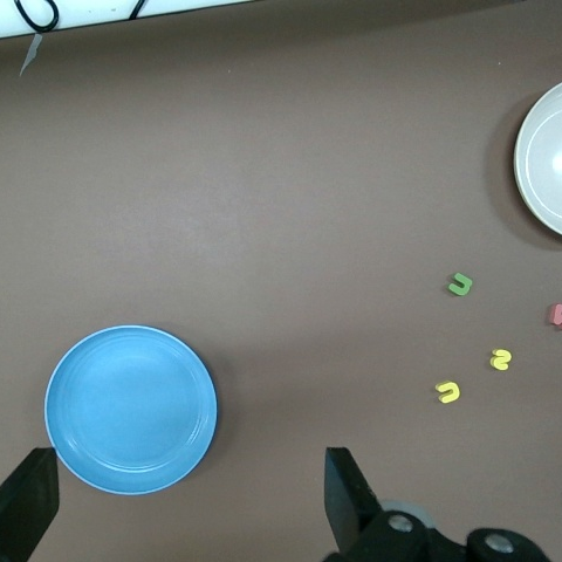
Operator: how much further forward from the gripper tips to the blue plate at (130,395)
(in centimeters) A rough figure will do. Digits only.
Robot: 37
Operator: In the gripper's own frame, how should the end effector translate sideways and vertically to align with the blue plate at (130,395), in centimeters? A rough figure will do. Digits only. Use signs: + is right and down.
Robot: (-10, 10)
